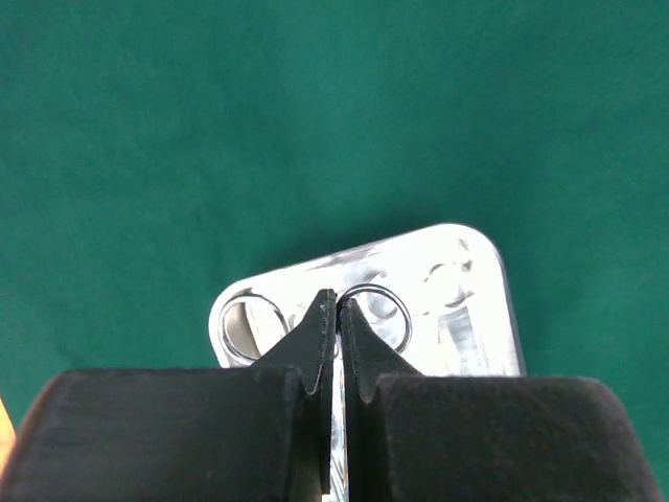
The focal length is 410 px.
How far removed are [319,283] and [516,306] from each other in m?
0.126

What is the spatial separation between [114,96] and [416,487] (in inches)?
10.79

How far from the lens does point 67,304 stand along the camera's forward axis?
10.55 inches

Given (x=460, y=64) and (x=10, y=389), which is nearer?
(x=460, y=64)

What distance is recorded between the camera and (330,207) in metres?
0.249

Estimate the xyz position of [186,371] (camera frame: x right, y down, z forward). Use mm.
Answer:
(-13, 10, 35)

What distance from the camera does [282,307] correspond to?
26.4 cm

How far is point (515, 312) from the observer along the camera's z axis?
0.259 m

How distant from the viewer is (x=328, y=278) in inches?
10.18

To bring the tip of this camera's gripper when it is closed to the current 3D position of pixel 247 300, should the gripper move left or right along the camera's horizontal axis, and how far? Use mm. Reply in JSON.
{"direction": "left", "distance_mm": 59}

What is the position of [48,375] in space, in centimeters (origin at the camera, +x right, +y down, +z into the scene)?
(-20.3, 8.4, 28.0)

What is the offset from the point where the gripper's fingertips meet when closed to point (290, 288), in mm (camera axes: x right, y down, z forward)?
(-32, 3, 111)

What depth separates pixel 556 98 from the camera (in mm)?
231

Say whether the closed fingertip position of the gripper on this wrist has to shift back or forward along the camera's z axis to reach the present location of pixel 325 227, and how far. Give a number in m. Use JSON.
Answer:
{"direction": "forward", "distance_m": 0.102}

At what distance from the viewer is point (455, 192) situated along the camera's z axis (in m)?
0.244

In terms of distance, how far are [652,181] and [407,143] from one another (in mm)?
147

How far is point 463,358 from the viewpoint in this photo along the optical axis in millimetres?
267

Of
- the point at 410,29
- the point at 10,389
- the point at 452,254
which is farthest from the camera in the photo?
the point at 10,389

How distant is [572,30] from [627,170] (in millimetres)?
86

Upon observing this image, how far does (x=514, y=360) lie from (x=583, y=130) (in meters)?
0.144

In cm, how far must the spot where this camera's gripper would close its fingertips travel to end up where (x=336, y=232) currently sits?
10.8

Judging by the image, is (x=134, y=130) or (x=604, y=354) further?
(x=604, y=354)

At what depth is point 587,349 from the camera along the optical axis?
0.263 m

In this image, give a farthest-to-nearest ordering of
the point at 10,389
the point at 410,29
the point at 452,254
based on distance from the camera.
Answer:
the point at 10,389, the point at 452,254, the point at 410,29

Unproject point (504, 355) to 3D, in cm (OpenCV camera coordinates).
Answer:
(10.6, 6.5, 26.2)

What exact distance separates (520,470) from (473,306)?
0.788ft

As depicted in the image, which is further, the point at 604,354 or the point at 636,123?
the point at 604,354
